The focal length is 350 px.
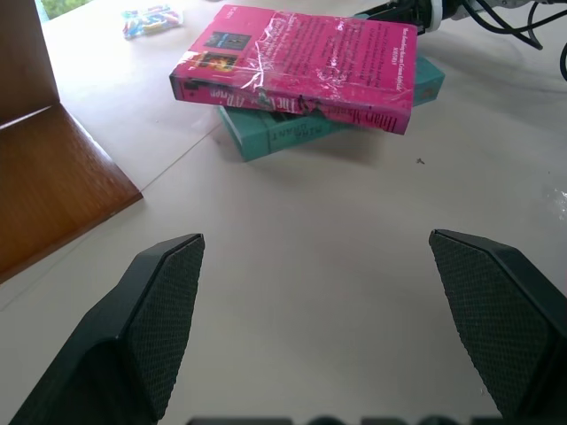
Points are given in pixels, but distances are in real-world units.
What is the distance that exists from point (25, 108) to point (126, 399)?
0.40 m

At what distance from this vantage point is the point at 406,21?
0.40m

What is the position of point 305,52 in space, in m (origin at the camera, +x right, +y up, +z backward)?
(0.021, 0.158, -0.340)

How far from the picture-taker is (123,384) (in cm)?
6.3

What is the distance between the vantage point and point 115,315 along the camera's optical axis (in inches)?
2.46

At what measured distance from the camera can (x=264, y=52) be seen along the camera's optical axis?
34.3 cm

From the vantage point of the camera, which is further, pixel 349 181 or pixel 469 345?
pixel 349 181

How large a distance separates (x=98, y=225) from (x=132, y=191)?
0.128ft

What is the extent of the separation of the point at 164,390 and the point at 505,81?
466mm

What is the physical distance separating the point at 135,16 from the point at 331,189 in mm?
405

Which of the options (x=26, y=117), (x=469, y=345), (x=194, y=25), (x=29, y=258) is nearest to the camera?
(x=469, y=345)

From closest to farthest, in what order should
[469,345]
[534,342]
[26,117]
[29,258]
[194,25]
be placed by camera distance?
[534,342], [469,345], [29,258], [26,117], [194,25]

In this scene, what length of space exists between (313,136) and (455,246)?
262 mm

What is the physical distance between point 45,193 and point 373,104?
0.29 meters

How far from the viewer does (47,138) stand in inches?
13.49

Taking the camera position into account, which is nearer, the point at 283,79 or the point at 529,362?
the point at 529,362

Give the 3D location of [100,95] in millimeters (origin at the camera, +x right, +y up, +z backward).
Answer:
(-209, 136, -394)

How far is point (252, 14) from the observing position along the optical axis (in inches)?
15.23

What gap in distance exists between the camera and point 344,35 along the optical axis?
357 mm

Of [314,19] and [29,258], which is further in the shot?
[314,19]

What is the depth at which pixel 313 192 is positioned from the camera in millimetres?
301

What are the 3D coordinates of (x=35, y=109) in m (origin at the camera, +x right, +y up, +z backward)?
(-0.262, 0.111, -0.364)

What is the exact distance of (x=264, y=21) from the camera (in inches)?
14.86
